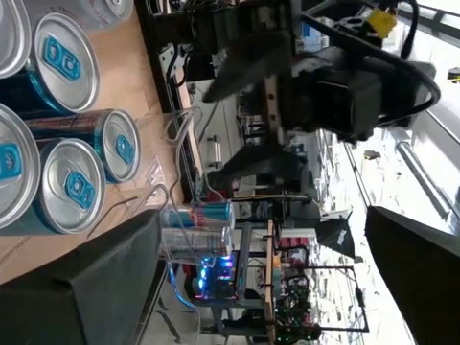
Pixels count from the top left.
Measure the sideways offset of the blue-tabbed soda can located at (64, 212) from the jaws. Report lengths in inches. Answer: left by 3.8 inches
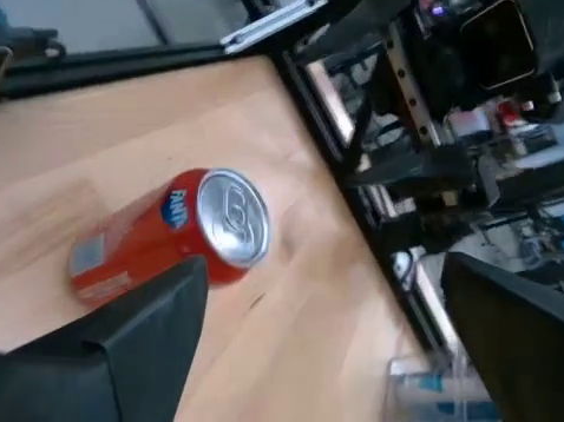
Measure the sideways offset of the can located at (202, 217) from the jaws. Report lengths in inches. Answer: left by 1.9 inches
